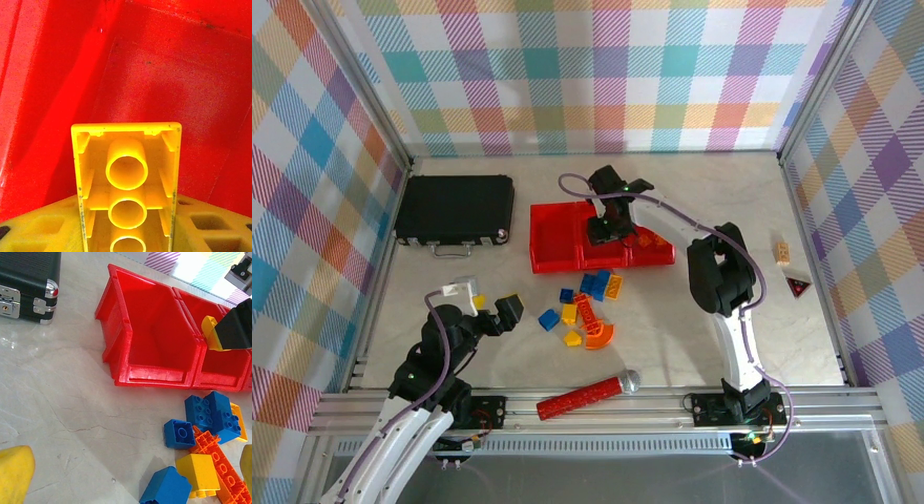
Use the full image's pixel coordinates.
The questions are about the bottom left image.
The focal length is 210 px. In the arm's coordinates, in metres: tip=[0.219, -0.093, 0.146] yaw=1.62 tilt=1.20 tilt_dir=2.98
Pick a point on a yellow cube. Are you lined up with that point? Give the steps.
Yellow cube: pixel (198, 472)
Where the gripper would land, going straight down: (68, 502)
Offset right in the picture ≈ 0.131 m
Offset up in the picture ≈ 0.033 m
Picture right, in the arm's axes = (cos(yaw), sin(yaw)) = (cos(1.62), sin(1.62)) = (-0.049, 0.999)
Picture up, in the arm's axes = (-sin(yaw), cos(yaw)) = (-0.999, -0.049)
Move = offset right * picture right + offset up * picture up = 0.131 * (-0.049, 0.999) + 0.033 * (-0.999, -0.049) = (-0.039, 0.129) m
New position = tip + move = (0.219, -0.093) + (-0.039, 0.129) = (0.180, 0.036) m
Distance to move = sqrt((-0.039)^2 + 0.129^2) = 0.135 m
Lined up (within 0.02 m)? 0.135 >= 0.02, so no
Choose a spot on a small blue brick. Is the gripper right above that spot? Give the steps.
Small blue brick: pixel (180, 433)
Where the gripper would land, going straight down: (68, 502)
Offset right in the picture ≈ 0.125 m
Offset up in the picture ≈ 0.084 m
Picture right, in the arm's axes = (cos(yaw), sin(yaw)) = (cos(1.62), sin(1.62)) = (-0.049, 0.999)
Picture up, in the arm's axes = (-sin(yaw), cos(yaw)) = (-0.999, -0.049)
Move = offset right * picture right + offset up * picture up = 0.125 * (-0.049, 0.999) + 0.084 * (-0.999, -0.049) = (-0.090, 0.121) m
New position = tip + move = (0.219, -0.093) + (-0.090, 0.121) = (0.129, 0.028) m
Distance to move = sqrt((-0.090)^2 + 0.121^2) = 0.151 m
Lined up (within 0.02 m)? 0.151 >= 0.02, so no
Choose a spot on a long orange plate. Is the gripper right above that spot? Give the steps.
Long orange plate: pixel (219, 459)
Where the gripper would land, going straight down: (68, 502)
Offset right in the picture ≈ 0.180 m
Offset up in the picture ≈ 0.056 m
Picture right, in the arm's axes = (cos(yaw), sin(yaw)) = (cos(1.62), sin(1.62)) = (-0.049, 0.999)
Picture up, in the arm's axes = (-sin(yaw), cos(yaw)) = (-0.999, -0.049)
Move = offset right * picture right + offset up * picture up = 0.180 * (-0.049, 0.999) + 0.056 * (-0.999, -0.049) = (-0.065, 0.177) m
New position = tip + move = (0.219, -0.093) + (-0.065, 0.177) = (0.154, 0.084) m
Distance to move = sqrt((-0.065)^2 + 0.177^2) = 0.189 m
Lined up (within 0.02 m)? 0.189 >= 0.02, so no
